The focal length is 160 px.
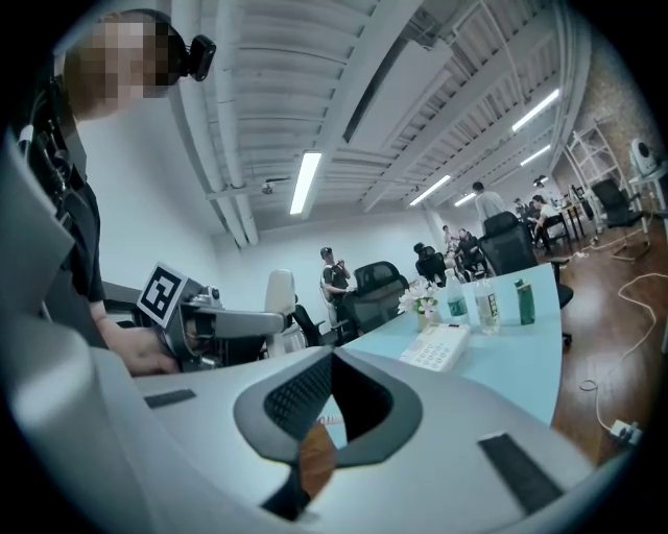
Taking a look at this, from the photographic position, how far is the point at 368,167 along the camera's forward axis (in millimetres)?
2707

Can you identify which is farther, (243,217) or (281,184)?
(281,184)

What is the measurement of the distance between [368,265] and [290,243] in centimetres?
244.7

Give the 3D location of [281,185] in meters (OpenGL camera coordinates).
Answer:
(-0.915, 1.407, -2.486)

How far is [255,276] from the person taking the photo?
9.329 feet

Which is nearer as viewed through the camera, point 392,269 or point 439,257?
point 392,269

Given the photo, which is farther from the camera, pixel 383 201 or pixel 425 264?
pixel 383 201

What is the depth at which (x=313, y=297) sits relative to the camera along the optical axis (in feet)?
9.990

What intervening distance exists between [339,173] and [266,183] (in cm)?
146.8

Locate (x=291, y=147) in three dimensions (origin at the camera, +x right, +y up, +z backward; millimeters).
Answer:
(-598, 1672, -1880)

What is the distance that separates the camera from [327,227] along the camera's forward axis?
135.42 inches

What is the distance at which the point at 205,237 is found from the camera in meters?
2.332

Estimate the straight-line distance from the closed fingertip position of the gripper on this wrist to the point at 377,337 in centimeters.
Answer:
73.9

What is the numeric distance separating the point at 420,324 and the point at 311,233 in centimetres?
300.9

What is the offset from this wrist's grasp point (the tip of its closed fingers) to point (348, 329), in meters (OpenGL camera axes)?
(0.191, -0.788, -1.924)

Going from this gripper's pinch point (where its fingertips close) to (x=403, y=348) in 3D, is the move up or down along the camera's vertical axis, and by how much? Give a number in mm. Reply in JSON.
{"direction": "down", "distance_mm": 257}

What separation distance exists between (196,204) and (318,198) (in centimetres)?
227.1

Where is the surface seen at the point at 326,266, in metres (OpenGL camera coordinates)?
(-0.127, -0.002, -2.462)

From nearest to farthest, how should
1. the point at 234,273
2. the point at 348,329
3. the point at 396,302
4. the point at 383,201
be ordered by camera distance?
the point at 396,302, the point at 348,329, the point at 234,273, the point at 383,201

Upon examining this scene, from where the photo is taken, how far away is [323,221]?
3.444 metres

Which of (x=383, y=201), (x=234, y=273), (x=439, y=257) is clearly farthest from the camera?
(x=383, y=201)

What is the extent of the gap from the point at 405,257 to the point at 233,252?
3916mm

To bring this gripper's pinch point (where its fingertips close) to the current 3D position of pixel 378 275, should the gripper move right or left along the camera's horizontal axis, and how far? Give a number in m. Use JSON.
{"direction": "right", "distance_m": 0.300}

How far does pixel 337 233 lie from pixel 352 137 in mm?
2047

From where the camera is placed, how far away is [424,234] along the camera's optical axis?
4.221 m

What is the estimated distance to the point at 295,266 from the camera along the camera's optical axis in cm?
309.4

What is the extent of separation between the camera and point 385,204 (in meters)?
4.052
